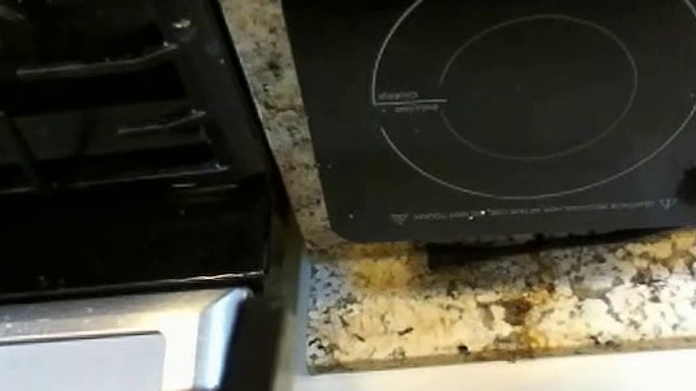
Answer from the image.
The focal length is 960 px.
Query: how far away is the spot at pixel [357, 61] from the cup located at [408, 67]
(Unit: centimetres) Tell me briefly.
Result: No cup in view, so I can't say.
Query: The spot at pixel [91, 289] to the spot at pixel [468, 271], how far? (Unit: centimetres) Tell me briefly.
Result: Roughly 30.0 centimeters.
Query: How far does the black induction cooktop located at [537, 71] lie from the point of view of this shot? (Unit: centimetres) Answer in a sentence.
Result: The camera is 57.2 centimeters from the black induction cooktop located at [537, 71].
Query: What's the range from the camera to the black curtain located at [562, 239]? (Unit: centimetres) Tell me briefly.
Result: I don't see a black curtain.
